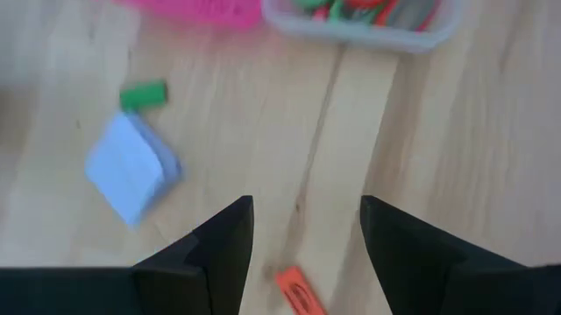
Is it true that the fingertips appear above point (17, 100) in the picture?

no

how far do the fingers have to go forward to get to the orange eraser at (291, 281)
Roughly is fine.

3 inches

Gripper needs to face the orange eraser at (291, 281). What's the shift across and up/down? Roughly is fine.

0 inches left and 4 inches down

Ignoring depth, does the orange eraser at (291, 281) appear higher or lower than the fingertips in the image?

lower

